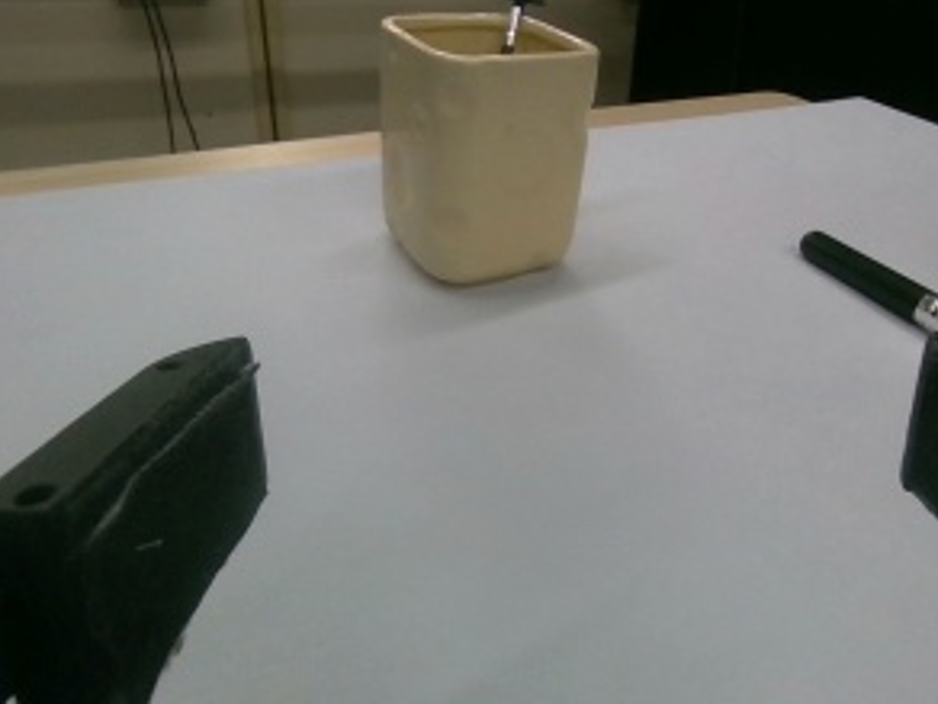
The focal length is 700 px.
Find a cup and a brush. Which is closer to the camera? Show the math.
Cup: at (483, 110), depth ≈ 28.4 cm
Brush: at (904, 297), depth ≈ 34.2 cm
Depths: 28.4 < 34.2
Answer: cup
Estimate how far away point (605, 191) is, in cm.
44.9
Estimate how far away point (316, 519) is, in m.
0.216
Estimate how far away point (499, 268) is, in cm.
33.5
